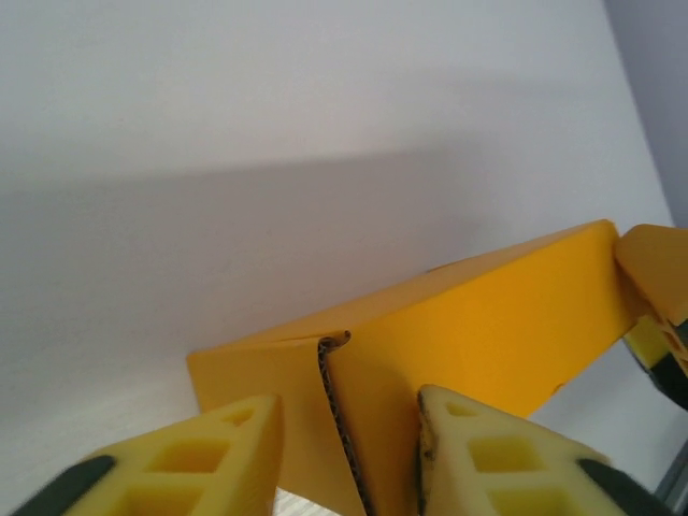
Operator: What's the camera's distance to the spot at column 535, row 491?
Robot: approx. 57 millimetres
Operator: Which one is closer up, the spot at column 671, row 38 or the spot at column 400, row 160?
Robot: the spot at column 400, row 160
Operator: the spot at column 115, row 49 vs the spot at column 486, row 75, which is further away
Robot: the spot at column 486, row 75
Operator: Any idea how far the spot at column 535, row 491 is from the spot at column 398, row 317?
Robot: approx. 48 millimetres
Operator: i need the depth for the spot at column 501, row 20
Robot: approx. 344 millimetres
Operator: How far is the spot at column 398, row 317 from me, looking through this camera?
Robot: approx. 100 millimetres
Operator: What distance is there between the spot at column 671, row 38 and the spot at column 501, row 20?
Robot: approx. 321 millimetres
